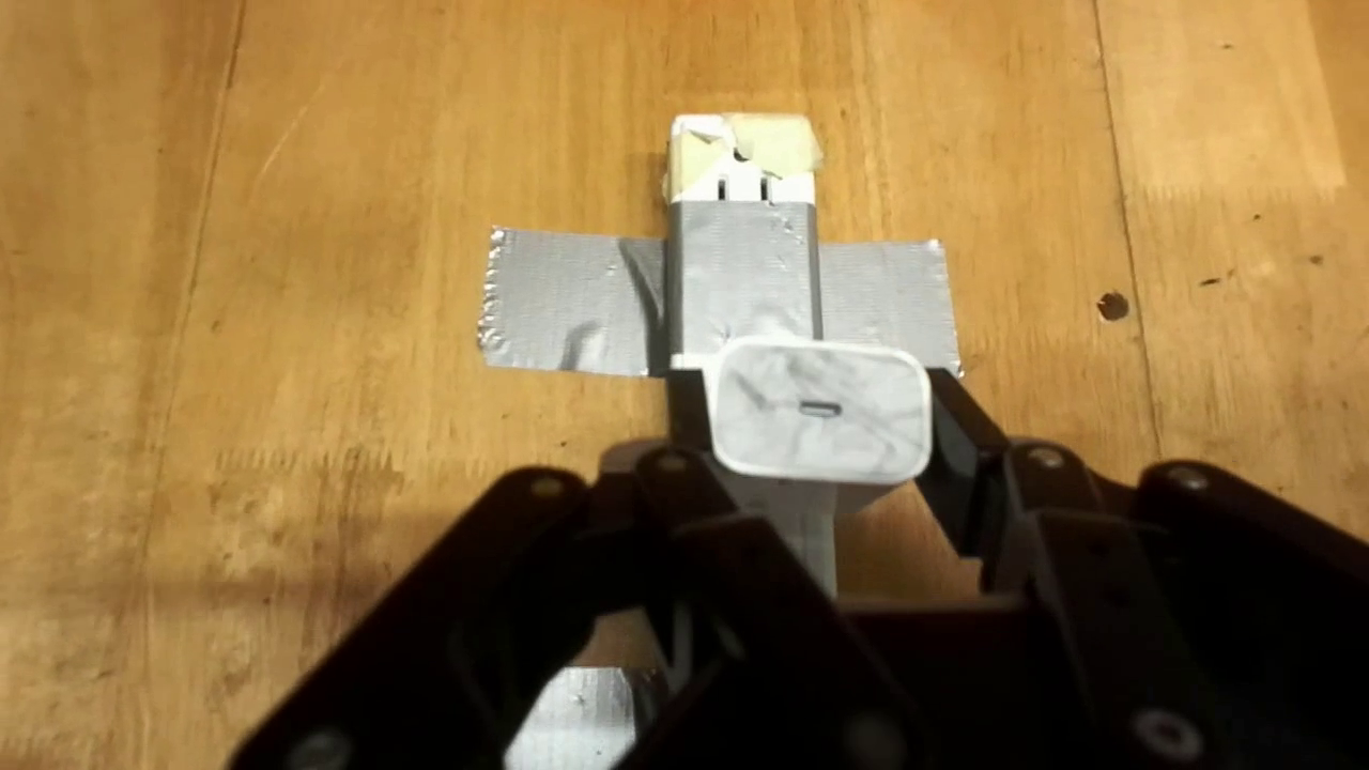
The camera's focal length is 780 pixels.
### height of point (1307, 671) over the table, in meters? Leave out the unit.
0.141

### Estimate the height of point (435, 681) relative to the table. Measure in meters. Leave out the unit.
0.161

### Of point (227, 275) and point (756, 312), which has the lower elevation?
point (227, 275)

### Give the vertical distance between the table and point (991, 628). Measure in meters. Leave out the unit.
0.151

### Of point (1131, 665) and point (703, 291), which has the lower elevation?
point (703, 291)

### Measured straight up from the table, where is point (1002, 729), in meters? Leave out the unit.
0.162

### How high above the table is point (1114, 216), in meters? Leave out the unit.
0.000

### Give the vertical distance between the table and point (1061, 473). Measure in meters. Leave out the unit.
0.128

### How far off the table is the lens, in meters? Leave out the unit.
0.246

